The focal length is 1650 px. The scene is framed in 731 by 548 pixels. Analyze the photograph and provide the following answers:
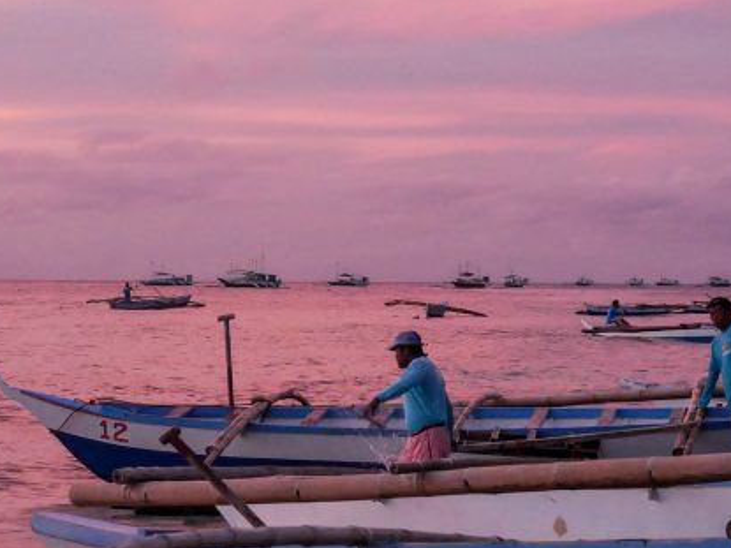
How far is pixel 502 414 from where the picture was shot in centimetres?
2151

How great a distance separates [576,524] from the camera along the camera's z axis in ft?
43.1

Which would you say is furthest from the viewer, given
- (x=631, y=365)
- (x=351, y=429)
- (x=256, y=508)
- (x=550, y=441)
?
(x=631, y=365)

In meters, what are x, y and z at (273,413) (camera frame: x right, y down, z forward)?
(-1.23, 1.88, 22.63)

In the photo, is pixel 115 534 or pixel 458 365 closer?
pixel 115 534

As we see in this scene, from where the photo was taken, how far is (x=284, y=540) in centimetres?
1035

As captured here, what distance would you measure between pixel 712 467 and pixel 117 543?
4649mm

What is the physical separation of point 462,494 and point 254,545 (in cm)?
351

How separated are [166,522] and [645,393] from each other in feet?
21.0

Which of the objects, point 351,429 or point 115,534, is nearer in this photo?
point 115,534

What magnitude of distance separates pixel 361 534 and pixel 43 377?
2054 inches

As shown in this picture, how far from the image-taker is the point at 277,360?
76740 millimetres

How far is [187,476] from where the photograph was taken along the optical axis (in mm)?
13860

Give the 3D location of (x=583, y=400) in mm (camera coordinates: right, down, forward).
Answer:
(2875, 1670, 21682)

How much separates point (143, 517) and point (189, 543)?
41.8 feet

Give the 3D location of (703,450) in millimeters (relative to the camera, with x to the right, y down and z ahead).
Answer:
(4019, 2096, 19535)

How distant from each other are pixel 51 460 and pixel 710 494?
22701mm

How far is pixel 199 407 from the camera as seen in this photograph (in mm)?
24463

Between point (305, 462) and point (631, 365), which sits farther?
point (631, 365)

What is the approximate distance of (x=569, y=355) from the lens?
251 ft

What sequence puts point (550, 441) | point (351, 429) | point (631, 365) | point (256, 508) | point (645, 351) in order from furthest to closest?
point (645, 351), point (631, 365), point (351, 429), point (550, 441), point (256, 508)

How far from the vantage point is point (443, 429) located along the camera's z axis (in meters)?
16.1

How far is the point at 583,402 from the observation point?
21.7 metres
